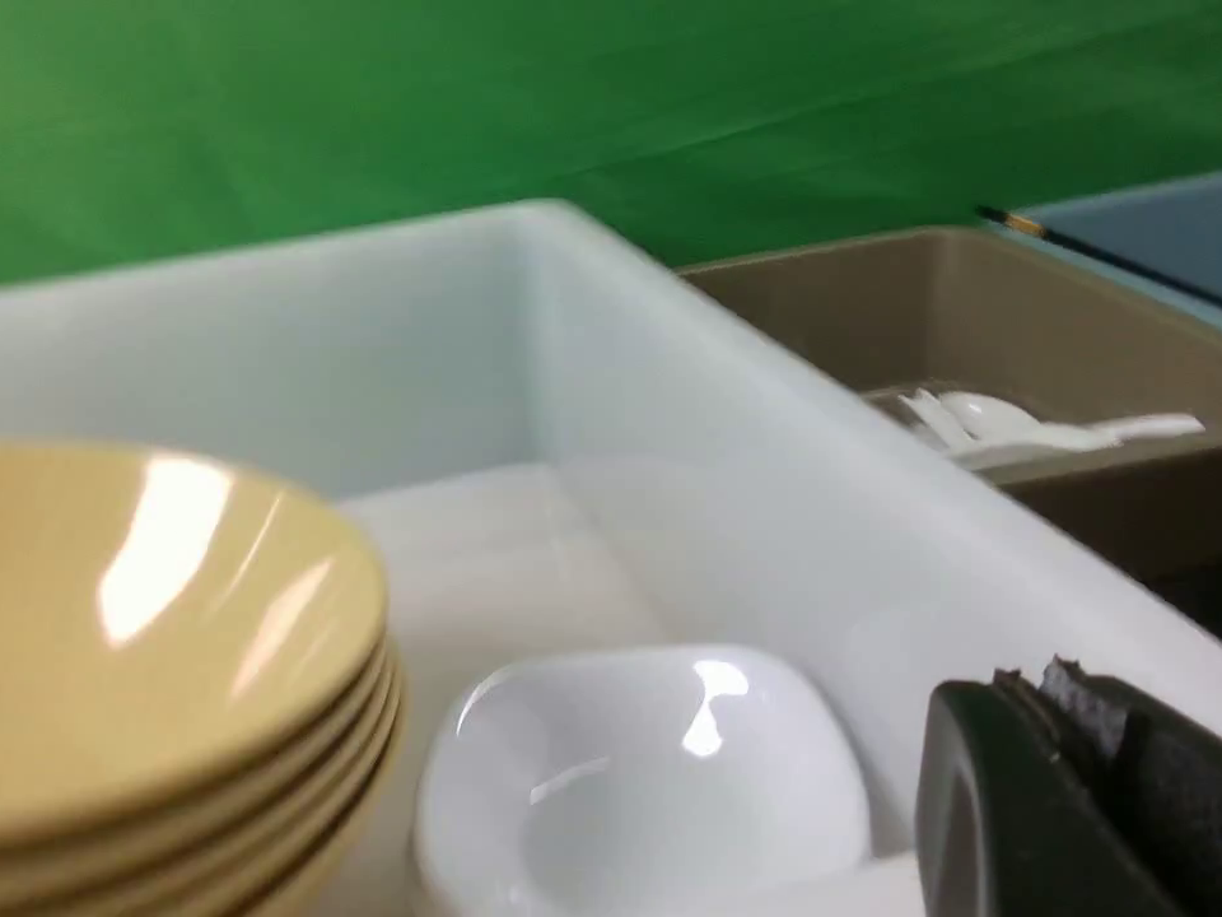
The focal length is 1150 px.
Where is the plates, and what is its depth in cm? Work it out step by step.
Pixel: (648, 764)
Opposite edges: (419, 793), (859, 769)
Size in pixels = sqrt((859 - 419)^2 + (793 - 769)^2) = 441 px
True size ≈ 13.2 cm
Distance = focal length * true size / size in pixels = 1150 * 13.2 / 441 = 34.4 cm
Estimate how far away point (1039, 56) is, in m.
0.688
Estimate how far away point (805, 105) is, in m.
0.654
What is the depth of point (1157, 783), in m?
0.094
